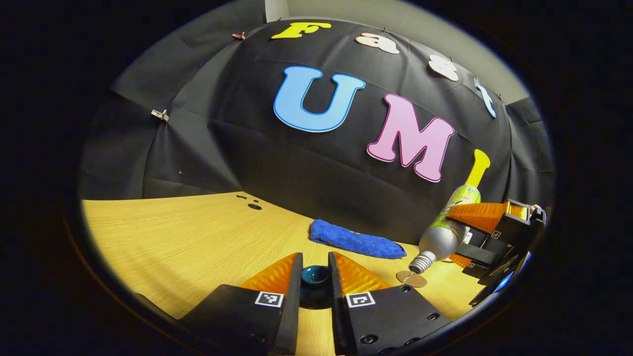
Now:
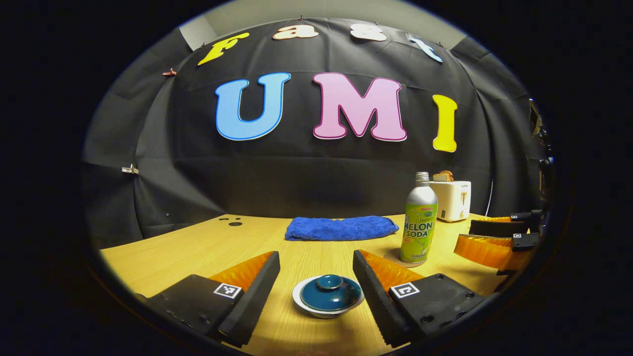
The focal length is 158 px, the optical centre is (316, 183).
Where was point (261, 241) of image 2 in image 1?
[286, 235]
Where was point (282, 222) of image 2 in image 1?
[301, 218]
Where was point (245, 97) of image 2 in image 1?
[314, 88]
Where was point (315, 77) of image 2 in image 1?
[387, 96]
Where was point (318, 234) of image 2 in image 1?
[342, 243]
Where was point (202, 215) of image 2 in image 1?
[216, 184]
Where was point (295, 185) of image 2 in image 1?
[329, 189]
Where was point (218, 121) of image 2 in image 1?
[277, 100]
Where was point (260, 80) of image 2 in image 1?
[334, 77]
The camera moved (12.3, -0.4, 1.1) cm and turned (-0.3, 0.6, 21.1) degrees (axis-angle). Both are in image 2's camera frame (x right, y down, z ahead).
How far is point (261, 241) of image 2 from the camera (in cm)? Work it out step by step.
In image 1: (286, 235)
Lens distortion: too large to triangulate
Depth by eye ≈ 37.5 cm
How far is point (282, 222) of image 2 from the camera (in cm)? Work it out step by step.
In image 1: (301, 218)
Lens distortion: too large to triangulate
Depth by eye ≈ 57.0 cm
